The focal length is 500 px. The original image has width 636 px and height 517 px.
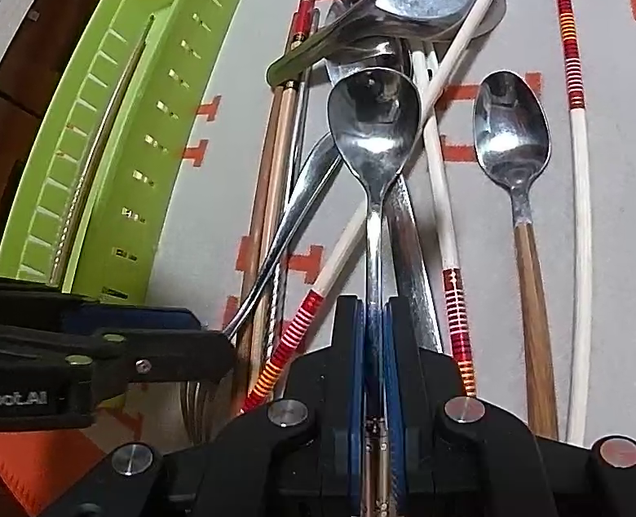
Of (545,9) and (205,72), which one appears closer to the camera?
(545,9)

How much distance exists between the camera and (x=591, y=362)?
0.465 ft

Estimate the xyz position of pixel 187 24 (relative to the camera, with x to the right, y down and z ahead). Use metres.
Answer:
(-0.079, -0.133, 0.263)

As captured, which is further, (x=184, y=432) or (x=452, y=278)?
(x=184, y=432)

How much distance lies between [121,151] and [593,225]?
21.5 centimetres

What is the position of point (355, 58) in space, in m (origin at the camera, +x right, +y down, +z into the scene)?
(0.016, -0.088, 0.208)

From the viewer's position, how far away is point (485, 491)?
6.3 centimetres

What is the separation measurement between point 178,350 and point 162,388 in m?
0.079

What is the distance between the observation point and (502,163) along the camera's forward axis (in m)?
0.169

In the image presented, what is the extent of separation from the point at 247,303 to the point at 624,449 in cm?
16.7

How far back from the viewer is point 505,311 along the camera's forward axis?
0.161m

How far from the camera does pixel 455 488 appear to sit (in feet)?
0.228

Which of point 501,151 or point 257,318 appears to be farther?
point 257,318

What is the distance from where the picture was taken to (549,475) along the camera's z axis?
2.66 inches

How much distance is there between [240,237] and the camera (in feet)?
0.770

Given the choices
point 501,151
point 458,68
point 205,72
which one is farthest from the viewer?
point 205,72

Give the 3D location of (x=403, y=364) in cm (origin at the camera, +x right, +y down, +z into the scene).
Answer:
(1.6, 2.1, 9.5)

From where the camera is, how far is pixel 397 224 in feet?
0.577

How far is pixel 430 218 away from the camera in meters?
0.185

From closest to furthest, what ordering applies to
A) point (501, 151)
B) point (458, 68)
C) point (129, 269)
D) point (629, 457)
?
point (629, 457) → point (501, 151) → point (458, 68) → point (129, 269)

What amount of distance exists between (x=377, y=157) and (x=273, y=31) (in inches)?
6.90

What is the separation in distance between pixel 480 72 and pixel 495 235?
0.072 metres
